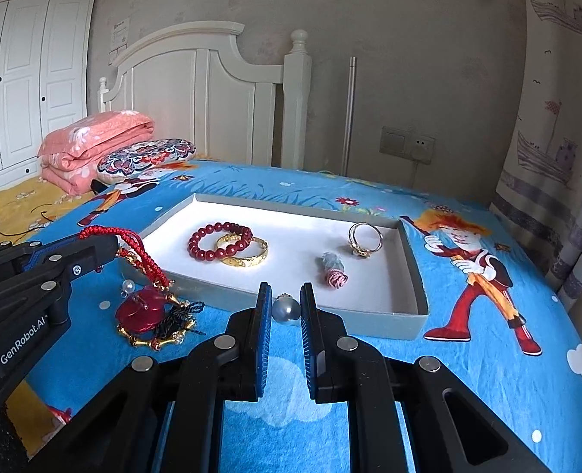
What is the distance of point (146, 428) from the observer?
43 mm

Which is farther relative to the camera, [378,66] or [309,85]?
[309,85]

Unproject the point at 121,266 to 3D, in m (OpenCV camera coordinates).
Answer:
(-0.174, 0.032, 0.232)

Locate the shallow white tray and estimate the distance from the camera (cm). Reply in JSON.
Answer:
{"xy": [412, 282], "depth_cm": 24.1}

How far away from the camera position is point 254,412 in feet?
0.478

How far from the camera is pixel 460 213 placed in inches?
18.21

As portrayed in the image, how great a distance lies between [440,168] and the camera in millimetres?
749

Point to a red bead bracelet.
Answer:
(221, 239)

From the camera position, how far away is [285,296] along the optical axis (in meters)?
0.121

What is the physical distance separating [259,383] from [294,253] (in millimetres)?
243

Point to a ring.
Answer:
(364,238)

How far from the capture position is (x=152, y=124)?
1.159 meters

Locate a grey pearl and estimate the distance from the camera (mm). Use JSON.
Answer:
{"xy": [286, 309], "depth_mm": 114}

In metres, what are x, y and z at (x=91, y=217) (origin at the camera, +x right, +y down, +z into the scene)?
(-0.335, -0.029, 0.356)

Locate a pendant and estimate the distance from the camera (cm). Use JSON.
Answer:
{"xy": [140, 312], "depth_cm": 18.4}

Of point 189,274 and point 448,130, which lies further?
point 448,130

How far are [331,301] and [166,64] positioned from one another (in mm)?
1317

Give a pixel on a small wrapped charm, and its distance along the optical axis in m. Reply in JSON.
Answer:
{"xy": [333, 272], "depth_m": 0.252}

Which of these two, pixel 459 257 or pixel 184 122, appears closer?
pixel 459 257

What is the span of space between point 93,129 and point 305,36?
958 mm

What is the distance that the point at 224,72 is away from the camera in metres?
0.885

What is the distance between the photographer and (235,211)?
361 mm

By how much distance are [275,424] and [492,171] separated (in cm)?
90.6
